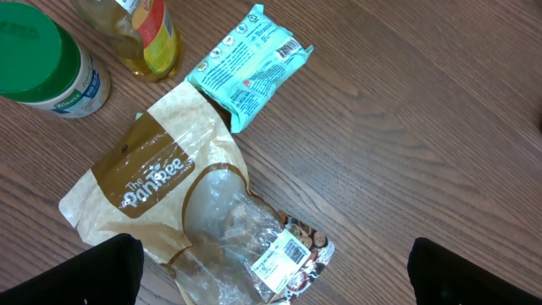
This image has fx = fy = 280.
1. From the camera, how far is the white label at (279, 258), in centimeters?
25.3 centimeters
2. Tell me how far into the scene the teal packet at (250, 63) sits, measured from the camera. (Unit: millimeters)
274 millimeters
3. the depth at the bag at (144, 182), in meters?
0.225 meters
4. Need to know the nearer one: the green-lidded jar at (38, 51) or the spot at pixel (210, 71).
The green-lidded jar at (38, 51)
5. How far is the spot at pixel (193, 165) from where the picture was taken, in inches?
9.4 inches
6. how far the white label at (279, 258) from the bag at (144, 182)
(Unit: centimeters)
13.7 centimeters
